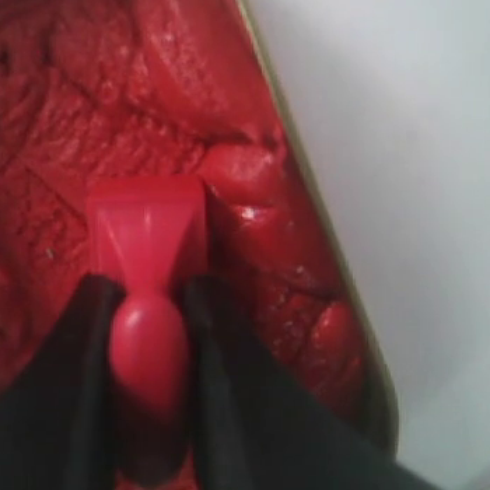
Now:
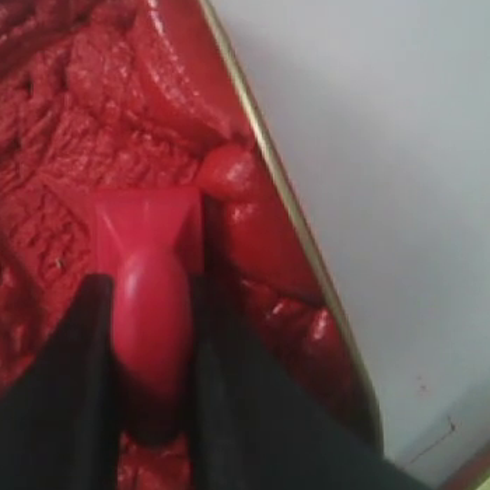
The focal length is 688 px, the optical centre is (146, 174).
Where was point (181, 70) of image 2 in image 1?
moved
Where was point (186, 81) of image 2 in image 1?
moved
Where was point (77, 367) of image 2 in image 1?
on the gripper
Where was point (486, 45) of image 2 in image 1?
out of view
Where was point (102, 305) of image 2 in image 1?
on the gripper
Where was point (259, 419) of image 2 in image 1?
on the gripper
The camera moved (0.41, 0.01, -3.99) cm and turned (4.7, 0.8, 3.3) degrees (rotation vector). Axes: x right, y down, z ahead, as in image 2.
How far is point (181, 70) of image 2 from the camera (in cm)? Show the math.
In image 1: it moved, so can't triangulate
Estimated depth ≈ 12.4 cm
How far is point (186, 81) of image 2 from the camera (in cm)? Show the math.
In image 1: it moved, so can't triangulate
Estimated depth ≈ 12.4 cm
